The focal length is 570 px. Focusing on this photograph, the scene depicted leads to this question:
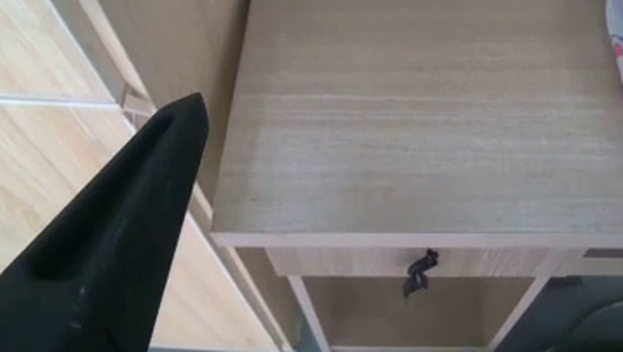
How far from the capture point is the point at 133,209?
98mm

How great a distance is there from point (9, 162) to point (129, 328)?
0.435 meters

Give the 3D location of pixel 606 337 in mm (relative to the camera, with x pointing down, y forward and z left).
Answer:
(307, 1059, -561)

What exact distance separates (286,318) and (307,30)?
1.844ft

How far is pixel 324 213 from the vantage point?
1.498 ft

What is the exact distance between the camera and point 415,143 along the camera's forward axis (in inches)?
18.83

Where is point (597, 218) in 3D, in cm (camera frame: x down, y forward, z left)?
(3.4, 43.0, -22.3)

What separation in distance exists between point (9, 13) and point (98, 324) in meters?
0.286

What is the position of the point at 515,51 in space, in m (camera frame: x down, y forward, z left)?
(-0.116, 0.516, -0.192)

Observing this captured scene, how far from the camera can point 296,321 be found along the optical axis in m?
1.062

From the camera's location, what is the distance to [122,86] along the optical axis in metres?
0.391

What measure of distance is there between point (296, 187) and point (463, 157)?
13.9 centimetres

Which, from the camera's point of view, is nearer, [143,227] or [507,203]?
[143,227]

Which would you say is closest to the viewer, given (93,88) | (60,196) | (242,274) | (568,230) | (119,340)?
(119,340)

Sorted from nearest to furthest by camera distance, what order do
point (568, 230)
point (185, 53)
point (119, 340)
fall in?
point (119, 340) → point (568, 230) → point (185, 53)

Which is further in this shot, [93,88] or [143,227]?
[93,88]

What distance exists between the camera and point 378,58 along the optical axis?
1.723 ft

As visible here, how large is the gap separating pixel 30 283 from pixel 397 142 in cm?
41.2

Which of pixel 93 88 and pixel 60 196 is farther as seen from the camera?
pixel 60 196

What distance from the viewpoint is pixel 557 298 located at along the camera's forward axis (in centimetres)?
110.5

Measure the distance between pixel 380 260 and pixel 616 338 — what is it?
2.557 feet

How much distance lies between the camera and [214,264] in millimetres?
643

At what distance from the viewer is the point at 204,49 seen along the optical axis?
505 mm
